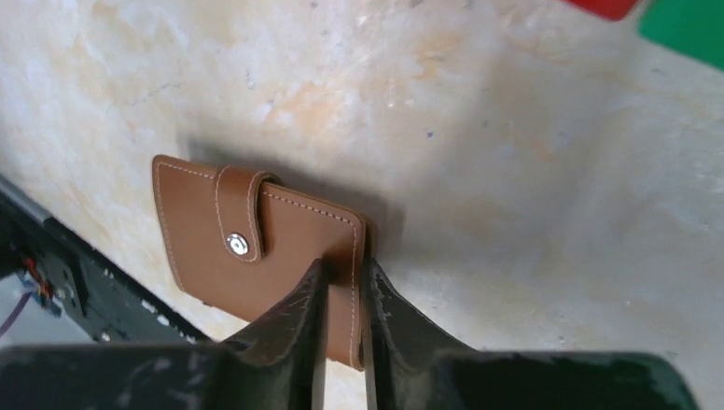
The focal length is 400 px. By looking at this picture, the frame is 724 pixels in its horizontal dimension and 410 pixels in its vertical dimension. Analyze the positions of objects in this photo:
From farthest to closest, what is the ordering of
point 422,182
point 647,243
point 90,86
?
1. point 90,86
2. point 422,182
3. point 647,243

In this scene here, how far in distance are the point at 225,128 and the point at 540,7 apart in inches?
4.83

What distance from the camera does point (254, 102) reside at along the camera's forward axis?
0.152m

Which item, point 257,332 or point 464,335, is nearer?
point 257,332

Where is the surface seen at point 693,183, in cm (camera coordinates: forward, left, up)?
(9.2, -7.6, 0.5)

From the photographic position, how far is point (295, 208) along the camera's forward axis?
0.144 m

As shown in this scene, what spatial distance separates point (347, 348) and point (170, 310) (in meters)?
0.169

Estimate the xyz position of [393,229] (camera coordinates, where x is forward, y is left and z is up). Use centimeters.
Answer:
(14.2, -1.1, -0.9)

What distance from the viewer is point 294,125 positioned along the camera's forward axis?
146 millimetres

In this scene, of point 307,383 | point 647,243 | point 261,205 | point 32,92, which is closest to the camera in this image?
point 307,383

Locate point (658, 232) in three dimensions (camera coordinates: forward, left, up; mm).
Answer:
(99, -73, -7)

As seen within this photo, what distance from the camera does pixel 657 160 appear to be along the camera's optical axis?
0.306 ft

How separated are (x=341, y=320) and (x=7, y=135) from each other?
30.6cm

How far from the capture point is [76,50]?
7.88 inches

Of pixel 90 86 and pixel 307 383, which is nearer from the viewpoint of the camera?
pixel 307 383

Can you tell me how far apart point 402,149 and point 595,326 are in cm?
7.8

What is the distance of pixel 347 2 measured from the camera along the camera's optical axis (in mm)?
117

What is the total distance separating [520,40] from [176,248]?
0.167 meters

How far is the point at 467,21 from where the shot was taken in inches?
4.03

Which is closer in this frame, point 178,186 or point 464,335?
point 464,335

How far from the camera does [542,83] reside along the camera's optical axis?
0.099 meters

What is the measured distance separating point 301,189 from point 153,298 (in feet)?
0.616

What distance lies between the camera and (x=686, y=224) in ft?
0.314
